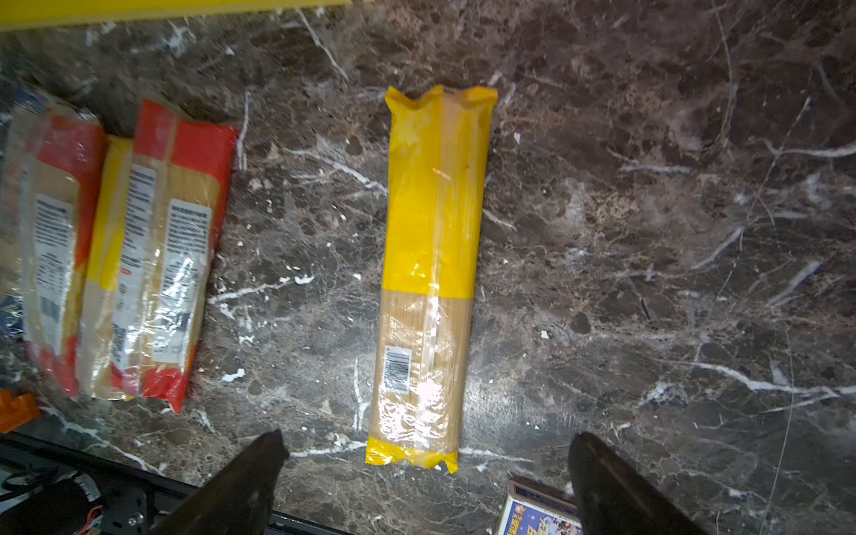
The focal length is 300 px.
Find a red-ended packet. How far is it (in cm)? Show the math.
Position in the image: (183, 151)
Edge pixels: (145, 396), (188, 121)
Apparent size = √((188 − 145)² + (396 − 121)²) = 278 px
Physical size ≈ 26.3 cm
Depth = focal length × physical size ÷ apparent size = 300 × 26.3 ÷ 278 = 28.4 cm
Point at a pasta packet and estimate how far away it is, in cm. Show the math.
Position in the image: (441, 125)
Edge pixels: (383, 271), (474, 280)
Apparent size = √((474 − 383)² + (280 − 271)²) = 91 px
Physical size ≈ 7.7 cm
Depth = focal length × physical size ÷ apparent size = 300 × 7.7 ÷ 91 = 25.4 cm
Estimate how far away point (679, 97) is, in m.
0.225
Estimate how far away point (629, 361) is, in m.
0.248
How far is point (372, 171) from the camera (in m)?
0.276
